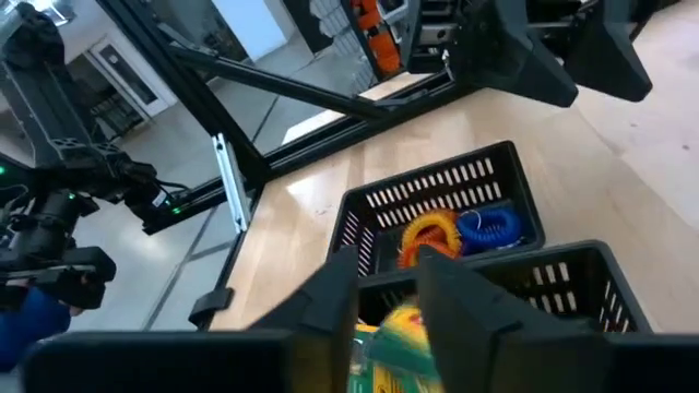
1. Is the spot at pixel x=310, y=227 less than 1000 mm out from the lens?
yes
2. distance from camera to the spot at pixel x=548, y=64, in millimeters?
198 mm
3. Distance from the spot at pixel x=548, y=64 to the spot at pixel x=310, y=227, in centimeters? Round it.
30 cm
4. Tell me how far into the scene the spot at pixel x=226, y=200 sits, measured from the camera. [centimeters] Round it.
62 cm
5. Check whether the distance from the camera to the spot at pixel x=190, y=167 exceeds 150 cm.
yes
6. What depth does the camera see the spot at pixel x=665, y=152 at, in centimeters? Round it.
26 cm
